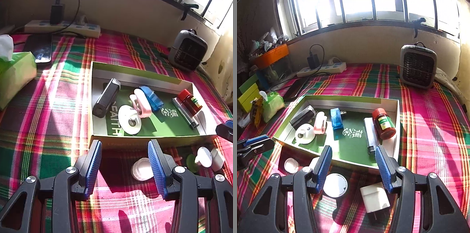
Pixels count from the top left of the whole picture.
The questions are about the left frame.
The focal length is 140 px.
Question: Estimate the real-world distance between the pink clip @ (140, 104) and the dark phone @ (41, 49). Answer in cm. Round it. Format: JSON
Answer: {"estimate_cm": 25}

Question: How about the black bar @ (107, 97), does it exceed 4 cm across? Format: JSON
Answer: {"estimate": false}

Question: What's the z-distance of the green tissue pack @ (12, 73) from the camera (cm)? Round it. Format: JSON
Answer: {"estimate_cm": 15}

